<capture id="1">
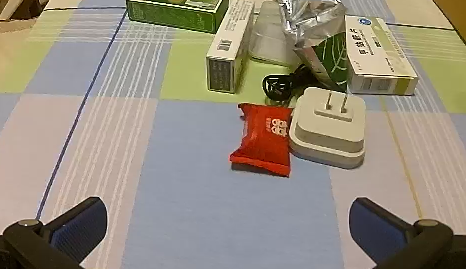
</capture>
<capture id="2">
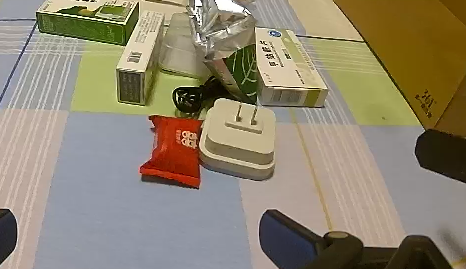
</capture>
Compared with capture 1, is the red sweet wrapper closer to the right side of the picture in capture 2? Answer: No.
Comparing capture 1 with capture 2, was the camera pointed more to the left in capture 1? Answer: Yes.
